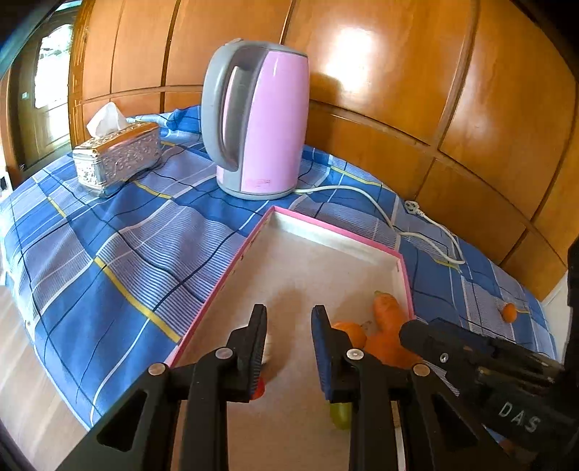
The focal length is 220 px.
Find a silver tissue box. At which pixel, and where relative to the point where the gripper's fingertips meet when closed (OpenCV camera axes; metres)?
[115,155], offset (-0.295, -0.201, 0.141)

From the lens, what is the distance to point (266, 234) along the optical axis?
0.906 ft

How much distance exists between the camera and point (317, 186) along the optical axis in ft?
1.350

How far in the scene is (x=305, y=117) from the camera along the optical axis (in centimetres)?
29.8

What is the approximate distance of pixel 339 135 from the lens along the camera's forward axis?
17.23 inches

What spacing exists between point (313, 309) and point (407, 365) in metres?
0.109

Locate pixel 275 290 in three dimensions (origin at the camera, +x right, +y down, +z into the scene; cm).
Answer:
(-1.2, 3.8, 22.4)

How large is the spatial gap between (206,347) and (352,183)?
434mm

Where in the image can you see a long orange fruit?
[389, 314]

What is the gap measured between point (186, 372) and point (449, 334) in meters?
0.133

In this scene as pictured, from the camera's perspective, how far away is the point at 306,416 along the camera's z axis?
5.43 inches

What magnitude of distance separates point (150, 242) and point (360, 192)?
39.5 centimetres

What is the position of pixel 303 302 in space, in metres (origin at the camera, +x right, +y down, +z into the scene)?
(0.016, 0.050, 0.220)

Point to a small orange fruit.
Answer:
(510,312)

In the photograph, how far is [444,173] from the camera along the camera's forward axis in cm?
39.1

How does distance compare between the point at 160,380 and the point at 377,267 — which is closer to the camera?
the point at 160,380

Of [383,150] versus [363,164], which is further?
[363,164]

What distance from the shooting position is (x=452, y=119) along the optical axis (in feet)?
1.024

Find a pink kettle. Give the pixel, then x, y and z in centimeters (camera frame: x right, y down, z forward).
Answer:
(260, 119), at (-3.5, -17.6, 25.5)

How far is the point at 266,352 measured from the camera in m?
0.173

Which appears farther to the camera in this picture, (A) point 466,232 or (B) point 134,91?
(B) point 134,91
